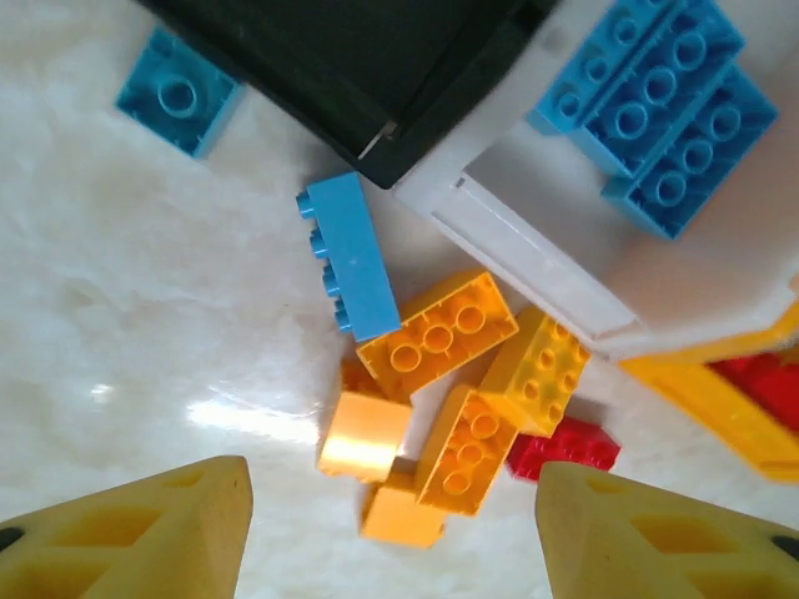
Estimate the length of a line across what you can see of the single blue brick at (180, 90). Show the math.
Actual size ≈ 3.1 cm
Opposite edges: (154, 131), (203, 57)
Apparent size = sqrt((203 - 154)^2 + (131 - 57)^2) = 89 px
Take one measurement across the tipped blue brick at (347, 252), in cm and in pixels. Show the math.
Actual size ≈ 6.3 cm
Opposite edges: (325, 180), (373, 338)
Apparent size = sqrt((373 - 325)^2 + (338 - 180)^2) = 165 px
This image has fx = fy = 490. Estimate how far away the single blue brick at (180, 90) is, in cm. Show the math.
Distance from the camera = focal length * actual size / apparent size = 490 * 3.1 / 89 = 17.1 cm
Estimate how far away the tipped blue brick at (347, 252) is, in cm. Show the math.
Distance from the camera = focal length * actual size / apparent size = 490 * 6.3 / 165 = 18.7 cm
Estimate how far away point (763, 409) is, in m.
0.225
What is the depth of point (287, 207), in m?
0.207
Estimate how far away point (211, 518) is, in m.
0.075
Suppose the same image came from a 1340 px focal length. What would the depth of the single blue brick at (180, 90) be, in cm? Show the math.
Distance from the camera = focal length * actual size / apparent size = 1340 * 3.1 / 89 = 46.7 cm
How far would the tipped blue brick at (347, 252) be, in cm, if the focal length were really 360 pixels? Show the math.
Distance from the camera = focal length * actual size / apparent size = 360 * 6.3 / 165 = 13.7 cm
